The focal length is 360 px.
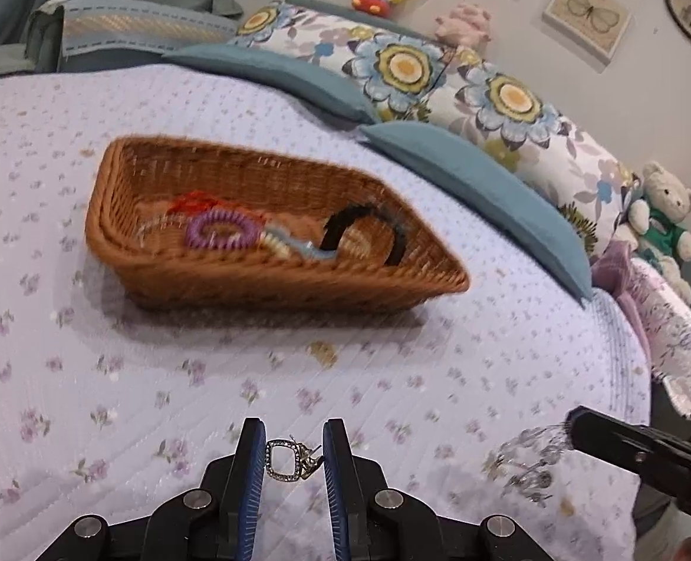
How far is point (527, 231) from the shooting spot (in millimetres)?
718

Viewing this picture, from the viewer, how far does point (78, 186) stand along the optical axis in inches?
10.54

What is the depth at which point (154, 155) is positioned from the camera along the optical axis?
0.276 meters

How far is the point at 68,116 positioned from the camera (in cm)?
38.5

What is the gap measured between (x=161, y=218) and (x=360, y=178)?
8.68 inches

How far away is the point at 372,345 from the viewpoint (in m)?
0.275

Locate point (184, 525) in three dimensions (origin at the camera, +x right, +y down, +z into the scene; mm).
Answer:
(-33, 51, 58)

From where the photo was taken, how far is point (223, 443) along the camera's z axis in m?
0.154

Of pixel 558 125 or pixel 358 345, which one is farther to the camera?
pixel 558 125

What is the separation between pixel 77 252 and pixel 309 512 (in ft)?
0.737

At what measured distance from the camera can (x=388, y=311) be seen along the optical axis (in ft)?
1.034

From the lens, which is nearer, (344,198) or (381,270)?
(381,270)

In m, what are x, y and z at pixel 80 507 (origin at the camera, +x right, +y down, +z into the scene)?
(-0.103, 0.087, 0.093)

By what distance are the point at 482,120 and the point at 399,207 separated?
705 millimetres

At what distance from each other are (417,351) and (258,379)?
14.5cm

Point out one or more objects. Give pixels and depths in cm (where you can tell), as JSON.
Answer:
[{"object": "purple coil hair tie", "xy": [222, 230]}, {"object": "teddy bear", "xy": [661, 209]}, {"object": "brown wicker basket", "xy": [163, 262], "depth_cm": 16.1}, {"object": "lilac flowered quilt", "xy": [10, 345], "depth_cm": 12.7}, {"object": "black band", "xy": [364, 221]}, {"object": "square sparkly earring", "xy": [284, 461]}]

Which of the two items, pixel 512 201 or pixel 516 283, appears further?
pixel 512 201

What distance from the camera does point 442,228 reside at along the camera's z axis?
60.6cm
